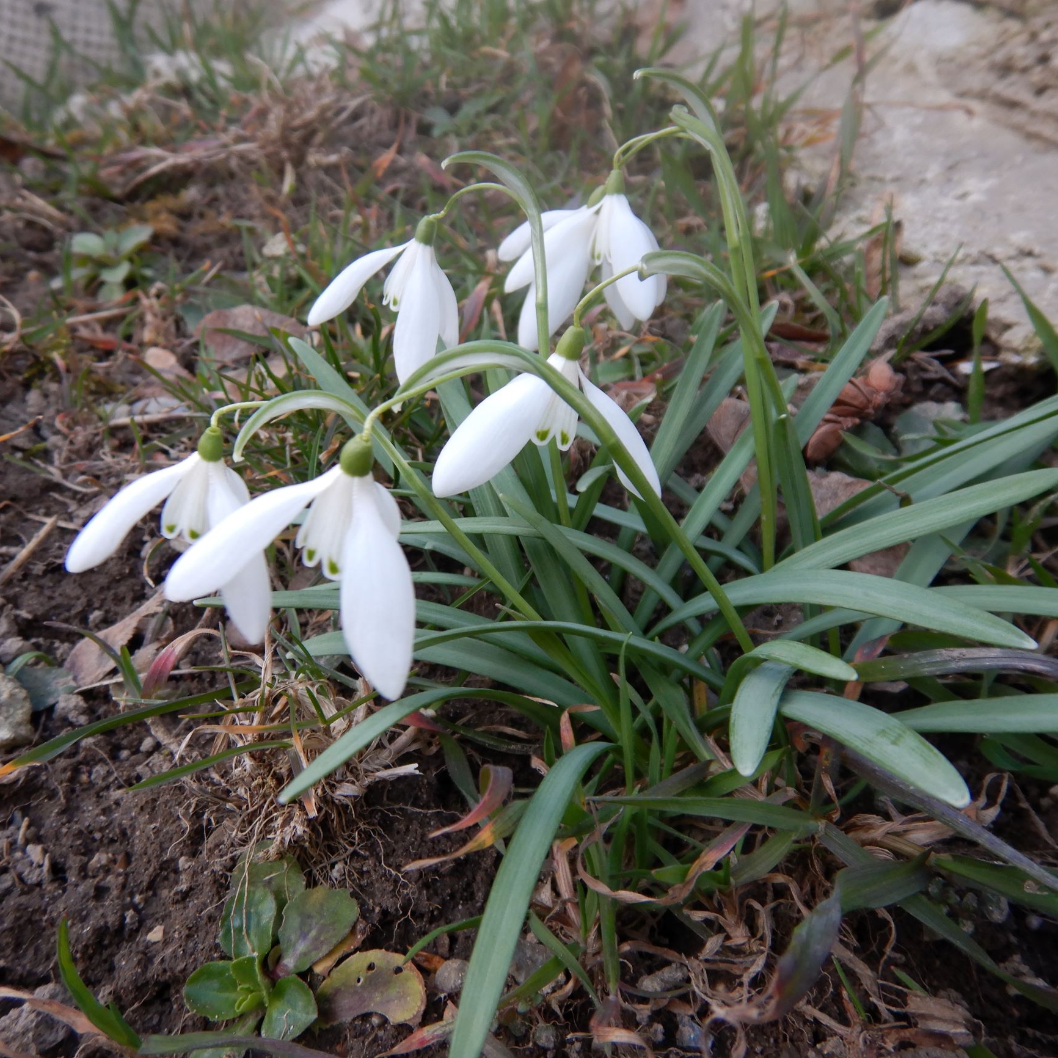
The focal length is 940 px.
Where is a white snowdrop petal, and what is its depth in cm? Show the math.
Position in the image: (377, 595)
Edges: (363, 480), (388, 697)
Apparent size = √((388 - 363)² + (697 - 480)²) = 218 px
Physical size ≈ 2.6 cm
Depth = focal length × physical size / apparent size = 940 × 2.6 / 218 = 11.2 cm
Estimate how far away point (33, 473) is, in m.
0.229
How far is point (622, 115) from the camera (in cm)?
31.4
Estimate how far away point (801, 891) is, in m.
0.154
